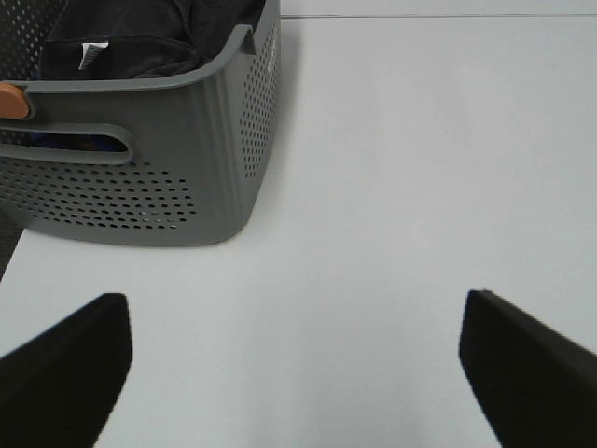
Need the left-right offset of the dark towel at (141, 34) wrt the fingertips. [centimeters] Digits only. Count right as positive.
-15.6
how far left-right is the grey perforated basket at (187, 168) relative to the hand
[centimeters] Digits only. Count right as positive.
-7.6
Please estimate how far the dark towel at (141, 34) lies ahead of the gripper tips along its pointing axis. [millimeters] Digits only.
415
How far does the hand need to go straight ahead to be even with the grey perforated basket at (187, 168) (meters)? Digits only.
0.222
